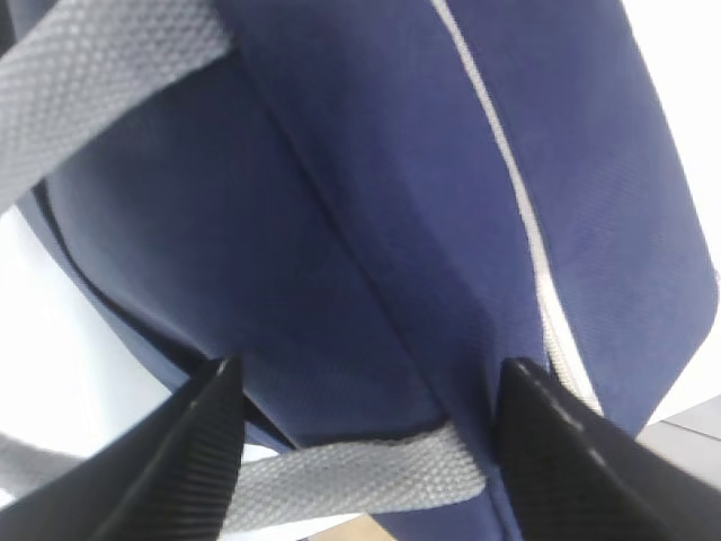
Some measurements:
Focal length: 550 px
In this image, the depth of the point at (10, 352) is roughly 24.5 centimeters.
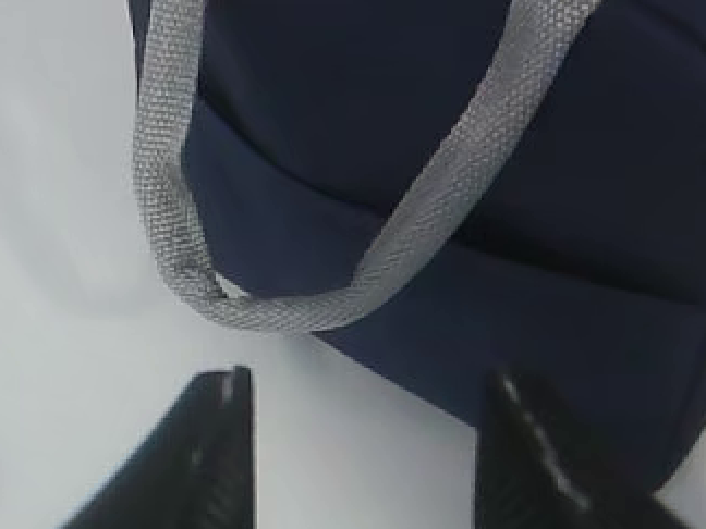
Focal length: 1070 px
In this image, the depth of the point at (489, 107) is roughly 23.3 centimeters.
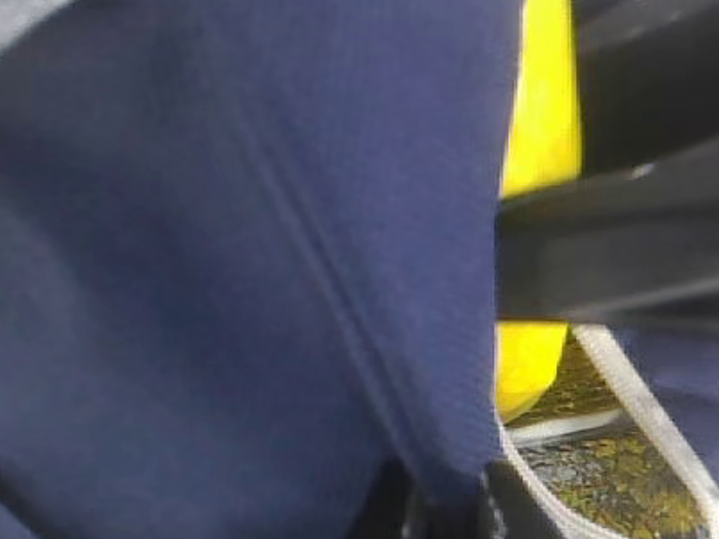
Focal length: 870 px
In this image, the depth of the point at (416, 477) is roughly 10.7 centimeters.
